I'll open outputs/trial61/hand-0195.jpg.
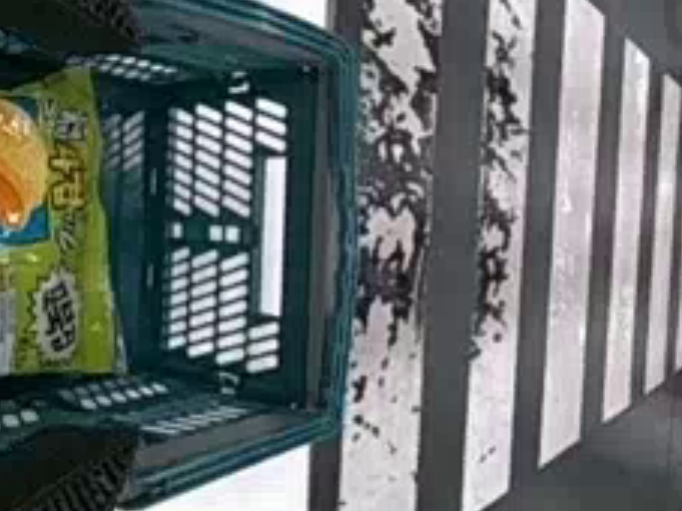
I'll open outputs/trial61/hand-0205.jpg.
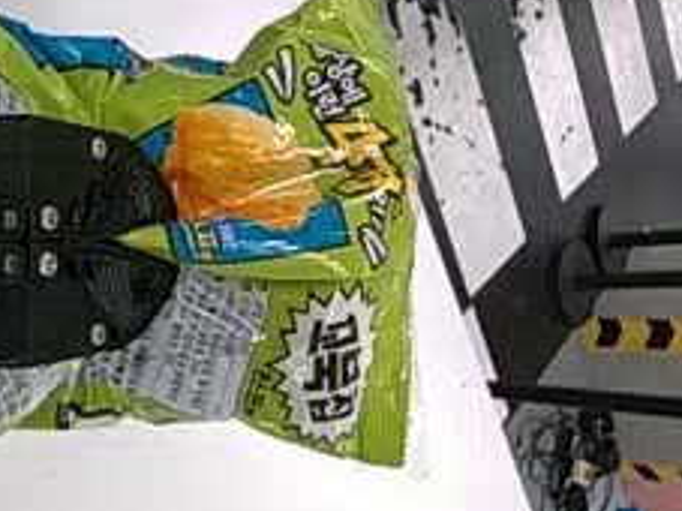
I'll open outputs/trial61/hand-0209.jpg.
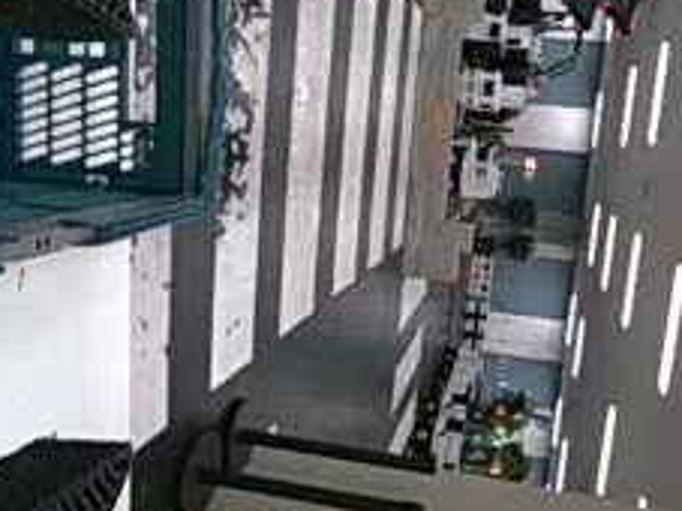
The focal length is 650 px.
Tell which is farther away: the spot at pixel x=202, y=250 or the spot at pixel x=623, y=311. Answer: the spot at pixel x=623, y=311
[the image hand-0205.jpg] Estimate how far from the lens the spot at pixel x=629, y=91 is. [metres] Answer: about 3.00 meters
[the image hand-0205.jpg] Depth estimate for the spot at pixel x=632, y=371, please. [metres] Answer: about 2.43 meters
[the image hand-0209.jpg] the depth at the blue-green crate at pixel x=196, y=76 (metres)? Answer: about 0.41 meters
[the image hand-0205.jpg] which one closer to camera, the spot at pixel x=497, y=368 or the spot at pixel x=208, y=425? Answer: the spot at pixel x=208, y=425
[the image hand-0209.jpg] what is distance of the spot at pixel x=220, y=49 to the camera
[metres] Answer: about 0.40 meters
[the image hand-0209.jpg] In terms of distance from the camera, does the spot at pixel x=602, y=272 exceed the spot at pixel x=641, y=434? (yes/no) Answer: yes
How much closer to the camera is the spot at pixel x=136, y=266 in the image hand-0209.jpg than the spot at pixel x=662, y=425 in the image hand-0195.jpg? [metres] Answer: 2.97 meters
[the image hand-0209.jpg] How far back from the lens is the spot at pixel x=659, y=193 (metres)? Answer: about 7.25 meters
